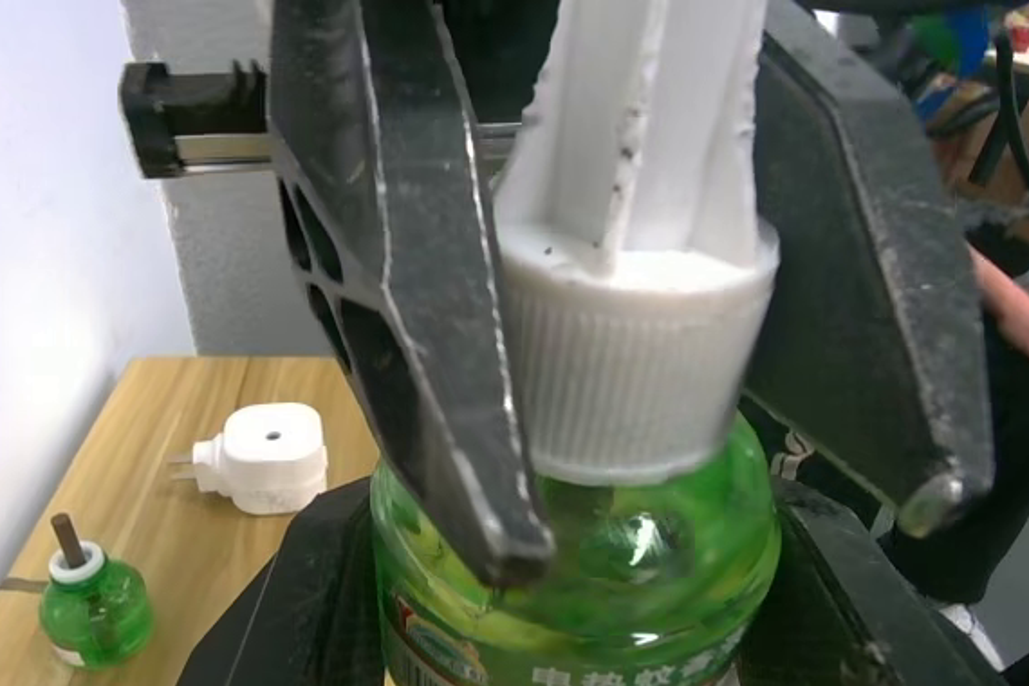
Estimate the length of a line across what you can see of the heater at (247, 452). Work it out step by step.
Real size ≈ 6.2 cm
Edges: (247, 407), (247, 513)
Size in pixels = 513 - 407 = 106 px
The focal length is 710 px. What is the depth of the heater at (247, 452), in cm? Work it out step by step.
Depth = focal length * real size / size in pixels = 710 * 6.2 / 106 = 41.5 cm
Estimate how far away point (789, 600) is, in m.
0.071
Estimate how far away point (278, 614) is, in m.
0.063
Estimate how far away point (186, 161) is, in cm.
11.1
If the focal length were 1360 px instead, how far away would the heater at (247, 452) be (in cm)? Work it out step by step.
Depth = focal length * real size / size in pixels = 1360 * 6.2 / 106 = 79.5 cm
